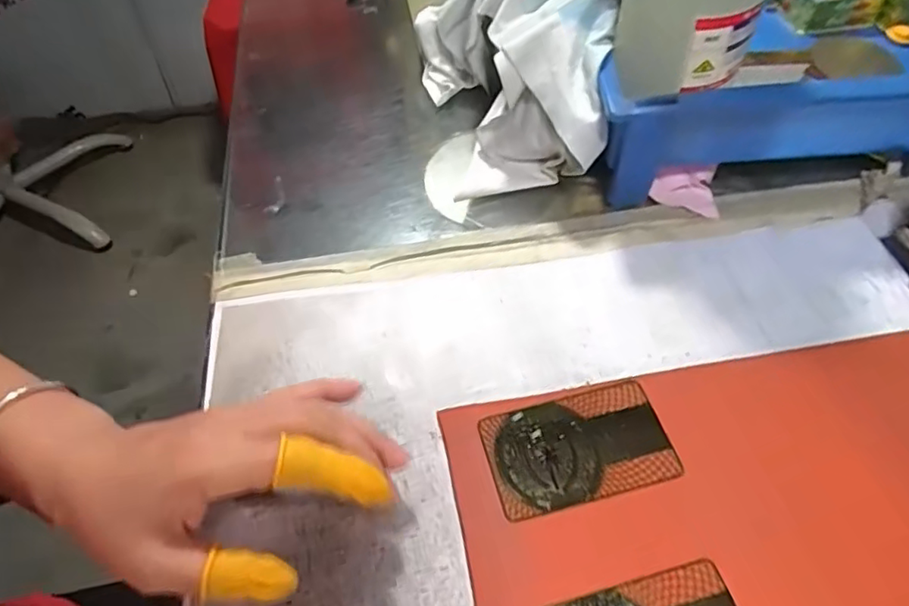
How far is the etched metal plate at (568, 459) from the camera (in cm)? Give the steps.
Edge pixels: (491, 472), (661, 424)
Physical size ~ 8.4 cm
Apparent size = sqrt((661 - 491)**2 + (472 - 424)**2) = 177 px
Focal length ~ 600 px
Depth = focal length * physical size / apparent size = 600 * 8.4 / 177 = 28.5 cm
